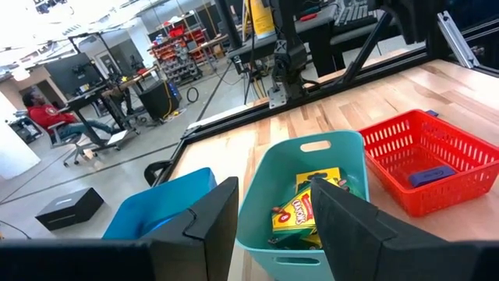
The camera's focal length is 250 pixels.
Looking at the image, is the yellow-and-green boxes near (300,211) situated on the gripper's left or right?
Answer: right
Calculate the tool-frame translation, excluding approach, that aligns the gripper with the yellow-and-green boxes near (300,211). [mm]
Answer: right 50 mm, down 130 mm
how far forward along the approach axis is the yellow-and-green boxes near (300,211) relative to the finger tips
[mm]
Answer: about 167 mm
